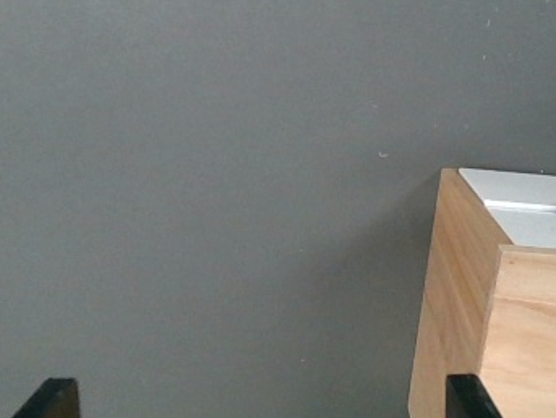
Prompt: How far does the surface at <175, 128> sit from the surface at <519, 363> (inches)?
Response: 14.0 in.

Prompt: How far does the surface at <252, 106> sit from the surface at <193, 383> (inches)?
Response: 11.6 in.

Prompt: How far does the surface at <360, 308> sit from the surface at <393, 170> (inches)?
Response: 5.6 in.

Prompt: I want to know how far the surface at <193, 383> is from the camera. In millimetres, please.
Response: 661 mm.

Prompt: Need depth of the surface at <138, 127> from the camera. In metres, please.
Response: 0.583 m.

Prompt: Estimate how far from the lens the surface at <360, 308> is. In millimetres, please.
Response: 623 mm.

